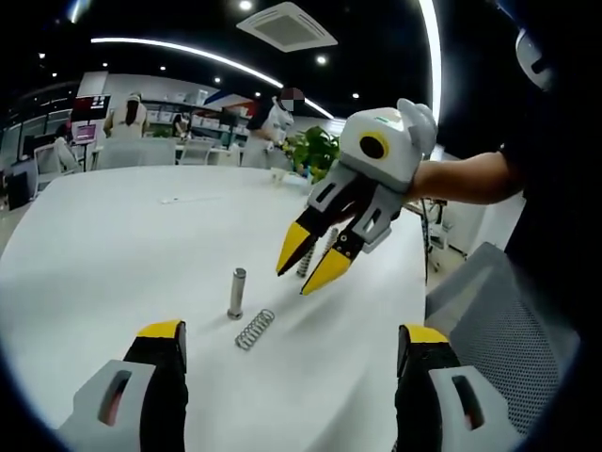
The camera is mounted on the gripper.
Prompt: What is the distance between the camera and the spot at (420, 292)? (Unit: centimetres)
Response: 32.9 centimetres

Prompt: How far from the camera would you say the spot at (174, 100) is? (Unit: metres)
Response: 3.196 metres

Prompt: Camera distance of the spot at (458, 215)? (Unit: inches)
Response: 137.8 inches

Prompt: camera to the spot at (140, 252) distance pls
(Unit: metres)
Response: 0.223 metres

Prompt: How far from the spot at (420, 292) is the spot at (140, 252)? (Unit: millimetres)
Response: 495 millimetres

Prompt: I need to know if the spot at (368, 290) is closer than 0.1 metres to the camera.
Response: no

